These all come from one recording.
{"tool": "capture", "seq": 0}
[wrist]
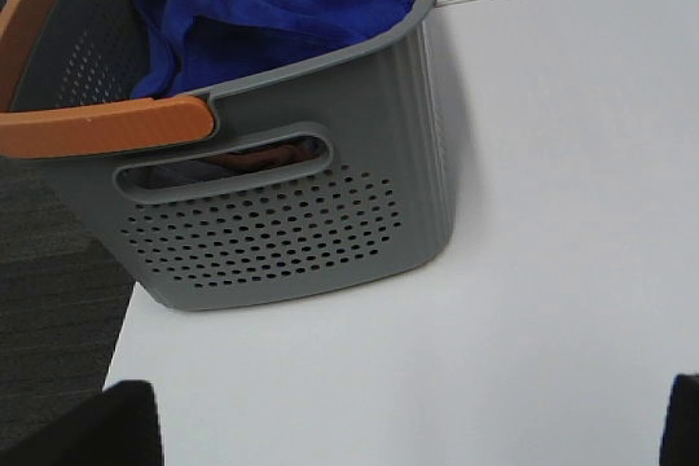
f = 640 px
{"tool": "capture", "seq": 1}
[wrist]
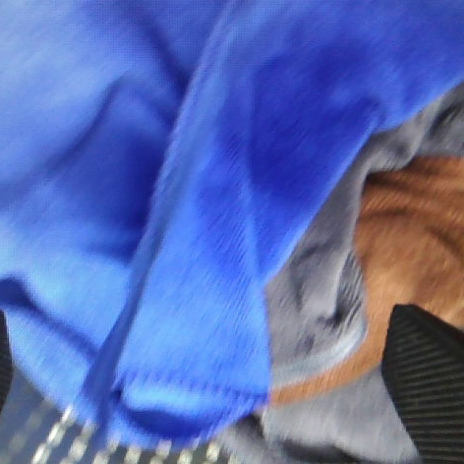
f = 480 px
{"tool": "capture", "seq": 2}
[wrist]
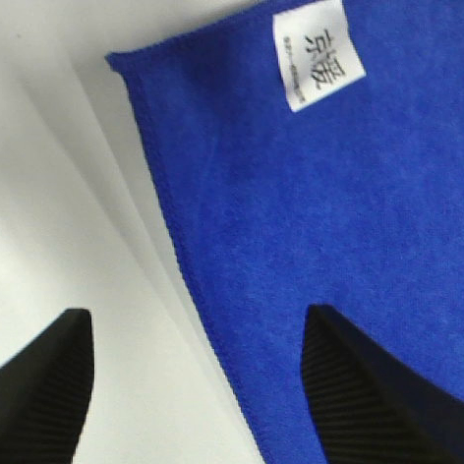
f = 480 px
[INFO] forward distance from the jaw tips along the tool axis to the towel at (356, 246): 0.08 m
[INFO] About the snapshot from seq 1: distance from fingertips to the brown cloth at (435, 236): 0.09 m
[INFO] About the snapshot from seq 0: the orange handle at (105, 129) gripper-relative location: 0.15 m left, 0.02 m up, 0.21 m forward
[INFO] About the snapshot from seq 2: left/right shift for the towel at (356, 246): 0.07 m right
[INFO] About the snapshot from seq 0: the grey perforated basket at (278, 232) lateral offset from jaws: 0.08 m left
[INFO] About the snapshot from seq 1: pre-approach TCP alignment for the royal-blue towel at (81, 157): 0.04 m left, 0.03 m up
